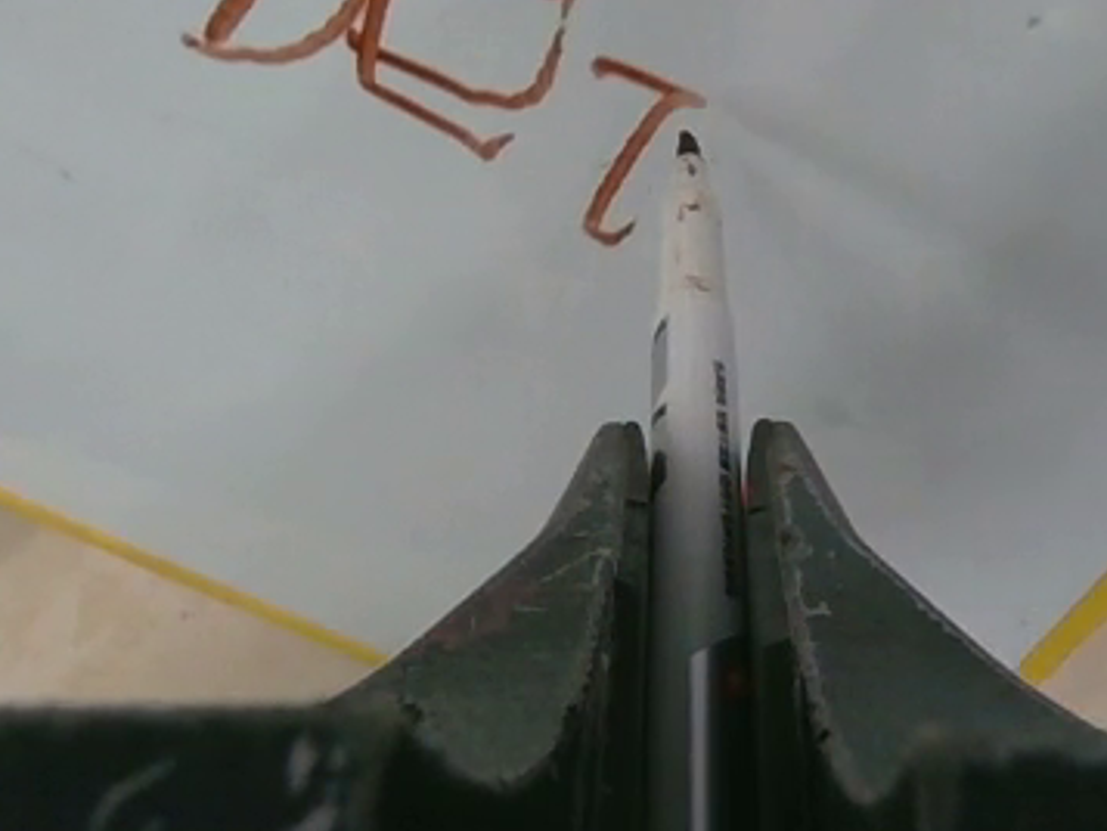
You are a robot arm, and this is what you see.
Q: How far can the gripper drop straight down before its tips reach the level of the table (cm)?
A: 21.5 cm
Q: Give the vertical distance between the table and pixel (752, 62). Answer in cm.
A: 17.5 cm
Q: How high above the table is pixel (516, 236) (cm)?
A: 13.9 cm
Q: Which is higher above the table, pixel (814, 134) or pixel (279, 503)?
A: pixel (814, 134)
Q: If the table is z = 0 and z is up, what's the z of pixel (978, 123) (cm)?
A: 17.9 cm
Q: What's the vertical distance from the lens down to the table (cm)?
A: 36.4 cm
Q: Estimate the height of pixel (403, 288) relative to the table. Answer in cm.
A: 12.3 cm
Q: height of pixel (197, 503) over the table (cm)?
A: 5.4 cm
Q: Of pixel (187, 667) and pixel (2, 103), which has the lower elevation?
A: pixel (187, 667)
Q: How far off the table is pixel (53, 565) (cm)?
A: 0.0 cm
